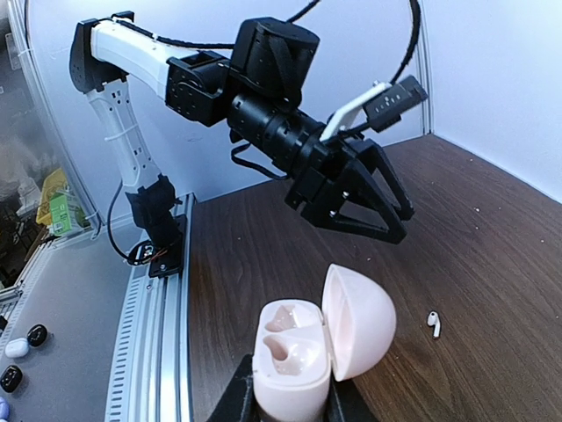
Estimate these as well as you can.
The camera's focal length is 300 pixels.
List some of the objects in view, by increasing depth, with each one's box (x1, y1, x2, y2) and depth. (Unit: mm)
- white wireless earbud: [427, 311, 441, 338]; 311 mm
- green box: [50, 194, 83, 236]; 693 mm

